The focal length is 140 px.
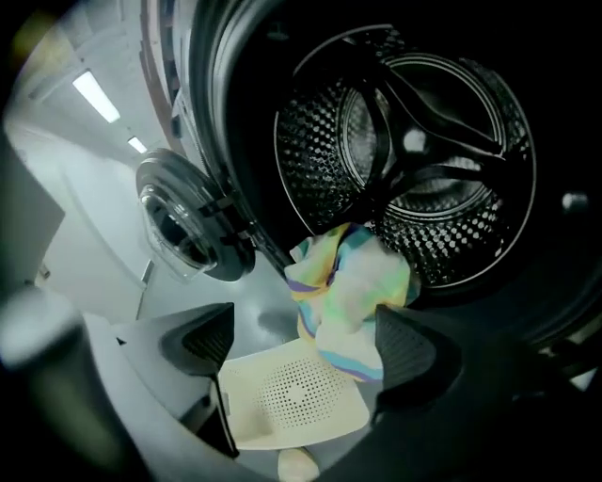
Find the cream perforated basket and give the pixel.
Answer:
[292,405]

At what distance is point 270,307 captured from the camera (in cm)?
61.6

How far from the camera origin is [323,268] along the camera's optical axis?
21.7cm

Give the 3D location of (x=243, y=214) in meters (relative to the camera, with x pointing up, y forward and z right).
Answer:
(0.043, 0.259, -0.114)

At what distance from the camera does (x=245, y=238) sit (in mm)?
300

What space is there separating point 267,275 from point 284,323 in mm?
309

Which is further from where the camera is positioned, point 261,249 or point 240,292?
point 240,292

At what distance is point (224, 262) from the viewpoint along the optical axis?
349mm

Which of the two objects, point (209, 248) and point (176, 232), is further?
point (209, 248)

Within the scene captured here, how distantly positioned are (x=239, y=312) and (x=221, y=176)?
26.27 inches

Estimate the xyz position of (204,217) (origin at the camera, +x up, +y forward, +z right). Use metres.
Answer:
(0.038, 0.251, -0.198)

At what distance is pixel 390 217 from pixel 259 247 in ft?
1.467

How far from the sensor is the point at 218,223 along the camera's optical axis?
10.23 inches

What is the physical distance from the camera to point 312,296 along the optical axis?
0.225 m

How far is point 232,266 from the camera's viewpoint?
36.0 cm

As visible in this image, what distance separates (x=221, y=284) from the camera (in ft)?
2.718

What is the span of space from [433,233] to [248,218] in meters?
0.493

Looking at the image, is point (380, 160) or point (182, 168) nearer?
point (182, 168)
